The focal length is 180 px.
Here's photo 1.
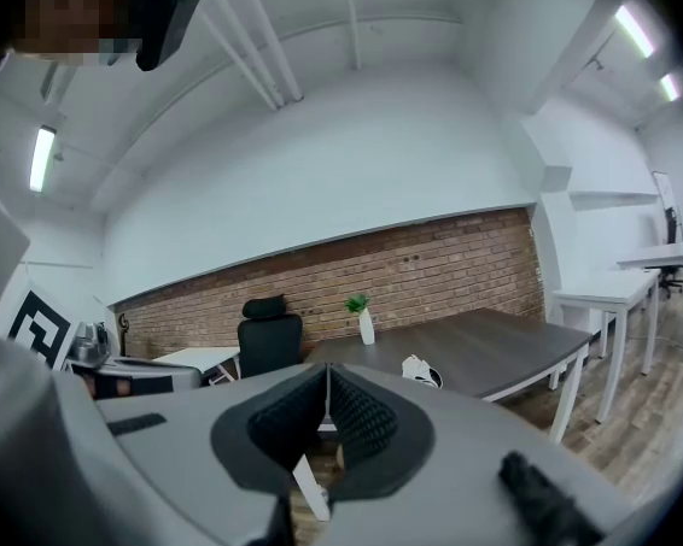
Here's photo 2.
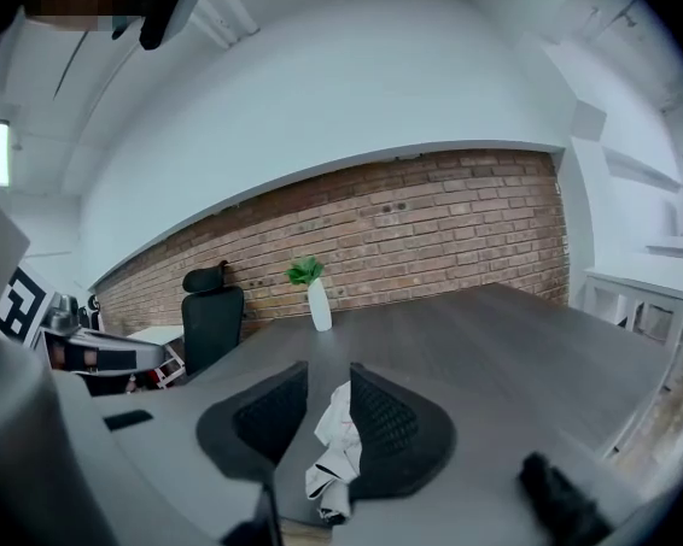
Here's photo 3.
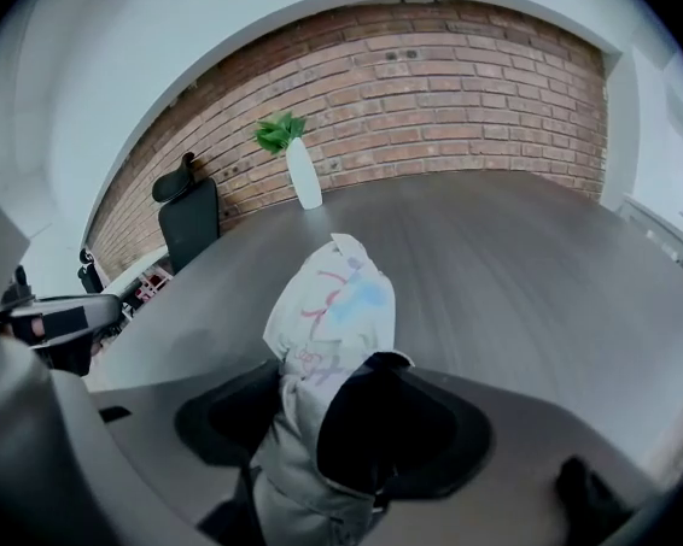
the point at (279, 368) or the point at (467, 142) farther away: The point at (467, 142).
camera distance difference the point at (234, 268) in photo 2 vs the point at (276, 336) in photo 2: 0.9 ft.
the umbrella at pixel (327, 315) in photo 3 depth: 0.3 ft.
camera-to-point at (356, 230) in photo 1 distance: 3.8 ft.
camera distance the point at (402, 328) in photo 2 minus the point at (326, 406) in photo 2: 0.9 ft.
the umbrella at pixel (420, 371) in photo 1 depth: 1.6 ft.
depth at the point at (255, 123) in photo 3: 1.9 ft.
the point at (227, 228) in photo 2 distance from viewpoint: 3.1 ft.
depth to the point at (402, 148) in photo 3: 1.9 ft.
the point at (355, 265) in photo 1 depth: 4.2 ft.
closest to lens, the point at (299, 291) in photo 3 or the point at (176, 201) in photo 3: The point at (299, 291) in photo 3.
